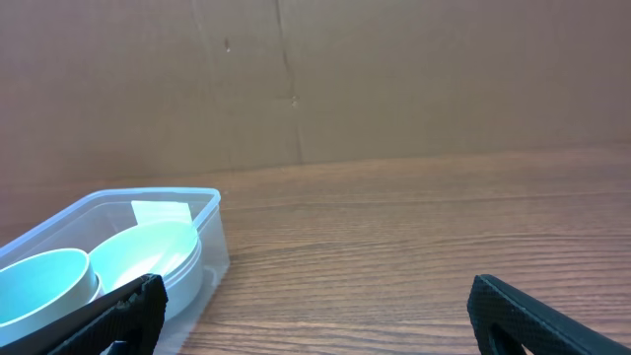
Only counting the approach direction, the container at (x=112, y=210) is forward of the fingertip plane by 27.1 cm.
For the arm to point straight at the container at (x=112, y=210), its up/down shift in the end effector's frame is 13.4 cm down.
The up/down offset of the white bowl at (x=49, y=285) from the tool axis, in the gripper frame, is 10.8 cm down.
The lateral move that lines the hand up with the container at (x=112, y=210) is 25.3 cm to the left.
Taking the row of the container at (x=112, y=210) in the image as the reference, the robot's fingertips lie below it.
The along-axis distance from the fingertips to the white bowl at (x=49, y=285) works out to 11.5 cm.
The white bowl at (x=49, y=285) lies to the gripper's left.
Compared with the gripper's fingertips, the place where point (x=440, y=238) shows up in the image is higher.
